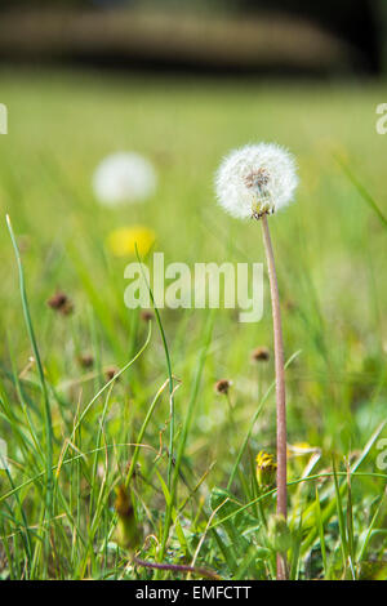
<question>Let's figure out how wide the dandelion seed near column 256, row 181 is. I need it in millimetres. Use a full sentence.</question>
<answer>The span of the dandelion seed near column 256, row 181 from edge to edge is 43 millimetres.</answer>
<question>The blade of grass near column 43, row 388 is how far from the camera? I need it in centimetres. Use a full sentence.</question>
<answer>The depth of the blade of grass near column 43, row 388 is 45.9 centimetres.</answer>
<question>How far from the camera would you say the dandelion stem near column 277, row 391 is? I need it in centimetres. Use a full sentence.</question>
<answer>The depth of the dandelion stem near column 277, row 391 is 43.7 centimetres.</answer>
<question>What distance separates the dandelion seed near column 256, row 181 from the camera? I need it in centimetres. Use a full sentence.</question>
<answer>The camera is separated from the dandelion seed near column 256, row 181 by 45.7 centimetres.</answer>
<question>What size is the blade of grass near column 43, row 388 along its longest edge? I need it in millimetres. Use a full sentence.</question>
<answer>The longest measurement of the blade of grass near column 43, row 388 is around 179 millimetres.</answer>
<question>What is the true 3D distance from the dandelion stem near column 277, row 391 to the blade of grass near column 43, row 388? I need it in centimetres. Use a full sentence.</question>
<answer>The Euclidean distance from the dandelion stem near column 277, row 391 to the blade of grass near column 43, row 388 measures 11.7 centimetres.</answer>
